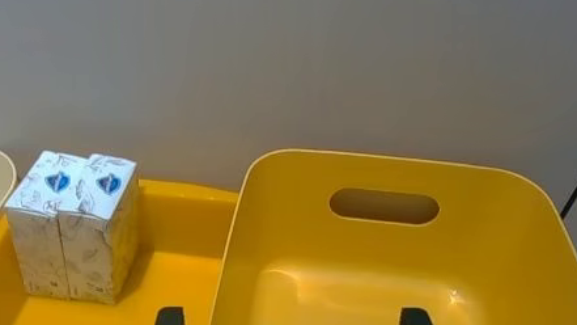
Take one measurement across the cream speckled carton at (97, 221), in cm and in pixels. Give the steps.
Physical span ≈ 11.1 cm
Edges: (96, 300), (99, 155)
Span in the image = √((99 - 96)² + (300 - 155)²) = 145 px
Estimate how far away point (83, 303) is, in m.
0.402
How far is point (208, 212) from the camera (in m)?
0.401
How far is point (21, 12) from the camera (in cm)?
33.0
